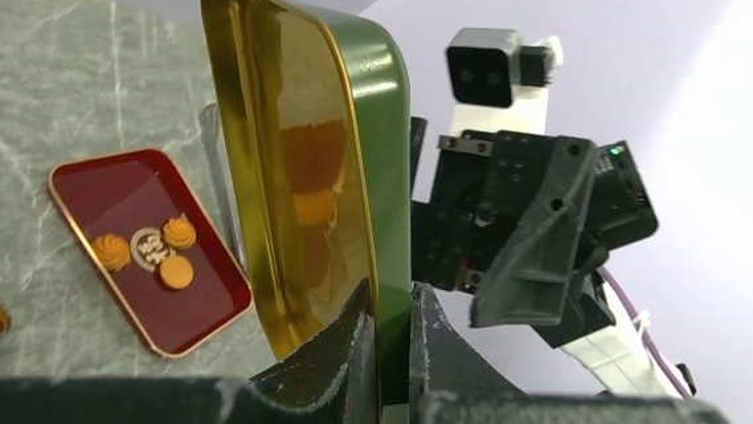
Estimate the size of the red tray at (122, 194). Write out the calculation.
Real size ~ 24.3 cm
Edge pixels: (99, 158), (210, 335)
Size in pixels = sqrt((210 - 99)**2 + (335 - 158)**2) = 209 px
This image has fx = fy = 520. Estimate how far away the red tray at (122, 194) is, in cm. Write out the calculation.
Distance = focal length * real size / size in pixels = 520 * 24.3 / 209 = 60.5 cm
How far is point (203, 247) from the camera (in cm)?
67.0
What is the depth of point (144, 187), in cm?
63.6
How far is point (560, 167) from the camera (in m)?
0.277
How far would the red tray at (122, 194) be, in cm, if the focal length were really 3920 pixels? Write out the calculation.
Distance = focal length * real size / size in pixels = 3920 * 24.3 / 209 = 455.8 cm
